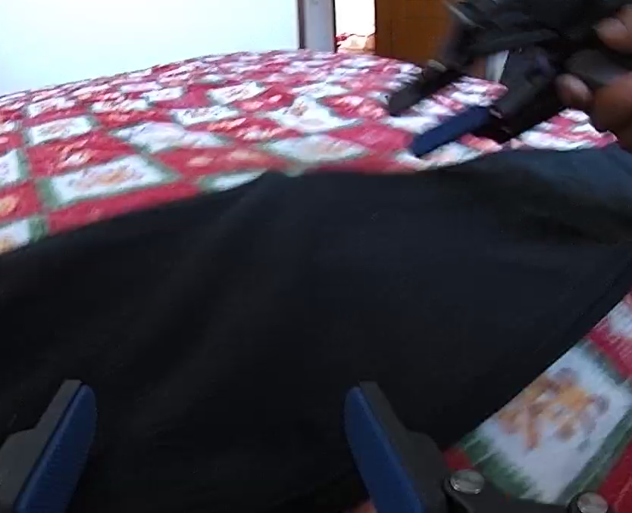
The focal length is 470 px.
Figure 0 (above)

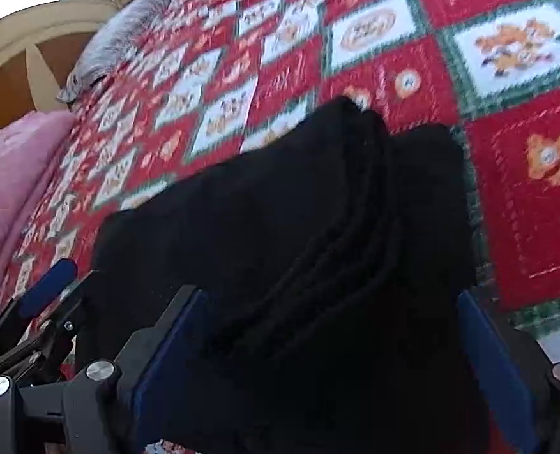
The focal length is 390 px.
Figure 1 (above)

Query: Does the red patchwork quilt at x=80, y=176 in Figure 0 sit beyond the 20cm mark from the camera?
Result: Yep
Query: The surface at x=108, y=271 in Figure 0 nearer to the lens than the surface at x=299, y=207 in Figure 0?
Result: Yep
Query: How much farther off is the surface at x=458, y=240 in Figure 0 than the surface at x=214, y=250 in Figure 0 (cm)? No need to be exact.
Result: 4
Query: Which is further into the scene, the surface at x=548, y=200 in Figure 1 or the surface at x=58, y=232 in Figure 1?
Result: surface at x=58, y=232 in Figure 1
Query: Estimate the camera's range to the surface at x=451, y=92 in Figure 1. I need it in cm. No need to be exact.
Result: 19
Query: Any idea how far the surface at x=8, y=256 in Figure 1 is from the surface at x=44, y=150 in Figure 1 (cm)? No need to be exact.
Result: 29
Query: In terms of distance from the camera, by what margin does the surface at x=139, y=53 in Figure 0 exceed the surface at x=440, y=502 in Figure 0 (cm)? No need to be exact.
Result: 210
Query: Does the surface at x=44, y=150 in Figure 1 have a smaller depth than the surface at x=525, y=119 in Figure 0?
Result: Nope
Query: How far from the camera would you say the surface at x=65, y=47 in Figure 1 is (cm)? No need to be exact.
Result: 136
